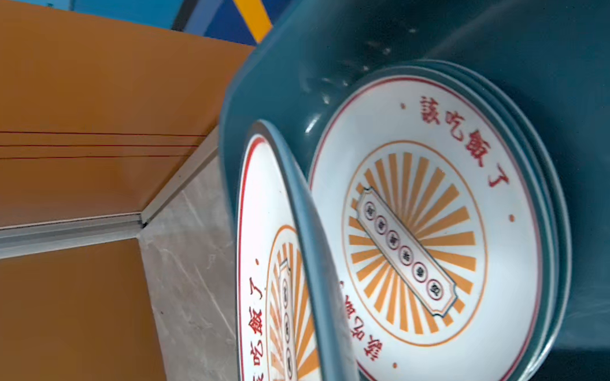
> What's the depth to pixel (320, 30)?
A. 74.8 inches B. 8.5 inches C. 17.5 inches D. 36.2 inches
B
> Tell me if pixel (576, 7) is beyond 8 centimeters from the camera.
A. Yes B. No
A
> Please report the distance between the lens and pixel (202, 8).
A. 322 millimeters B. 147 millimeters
A
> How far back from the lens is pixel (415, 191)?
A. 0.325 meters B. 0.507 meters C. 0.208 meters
C
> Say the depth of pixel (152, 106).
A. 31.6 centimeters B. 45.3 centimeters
B
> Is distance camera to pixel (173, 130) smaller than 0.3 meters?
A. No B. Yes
A
